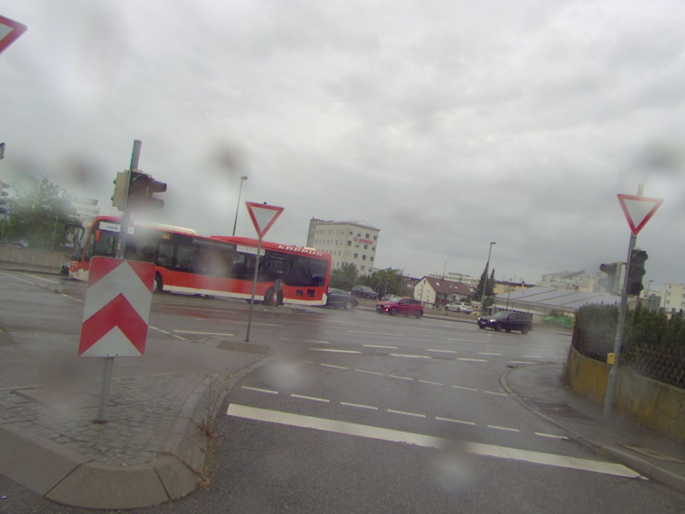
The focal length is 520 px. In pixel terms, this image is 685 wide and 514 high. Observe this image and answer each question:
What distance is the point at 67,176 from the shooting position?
413 cm

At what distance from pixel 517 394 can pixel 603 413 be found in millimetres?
1733

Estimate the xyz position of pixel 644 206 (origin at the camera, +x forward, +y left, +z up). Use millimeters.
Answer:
(9340, -5618, 900)

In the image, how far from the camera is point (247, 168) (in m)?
11.3

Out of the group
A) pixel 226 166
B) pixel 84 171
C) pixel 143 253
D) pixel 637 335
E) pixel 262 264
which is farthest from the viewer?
pixel 262 264

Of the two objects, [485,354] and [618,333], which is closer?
[618,333]

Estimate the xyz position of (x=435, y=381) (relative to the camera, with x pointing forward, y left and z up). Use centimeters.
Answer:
(1101, -200, -258)

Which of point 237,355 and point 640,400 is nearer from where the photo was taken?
point 640,400

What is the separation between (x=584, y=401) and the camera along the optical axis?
11.1 meters

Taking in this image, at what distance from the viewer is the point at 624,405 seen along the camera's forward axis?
31.5ft

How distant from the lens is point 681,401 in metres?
7.84

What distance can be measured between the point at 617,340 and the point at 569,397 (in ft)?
6.14

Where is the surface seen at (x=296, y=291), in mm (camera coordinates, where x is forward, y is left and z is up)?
(27571, 2372, -1732)

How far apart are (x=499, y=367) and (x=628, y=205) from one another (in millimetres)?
8138

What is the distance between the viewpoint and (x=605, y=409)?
33.9 ft

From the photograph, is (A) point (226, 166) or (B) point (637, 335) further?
(A) point (226, 166)

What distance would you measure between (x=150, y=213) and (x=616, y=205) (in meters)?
8.32

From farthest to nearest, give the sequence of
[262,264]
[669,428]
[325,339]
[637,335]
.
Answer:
[262,264], [325,339], [637,335], [669,428]

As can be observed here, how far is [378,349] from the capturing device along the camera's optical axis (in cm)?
1555

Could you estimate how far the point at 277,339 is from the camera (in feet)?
46.8

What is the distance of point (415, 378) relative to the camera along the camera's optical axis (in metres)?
11.0

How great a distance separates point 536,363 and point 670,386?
11.7m

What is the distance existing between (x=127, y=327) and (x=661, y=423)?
8403 mm
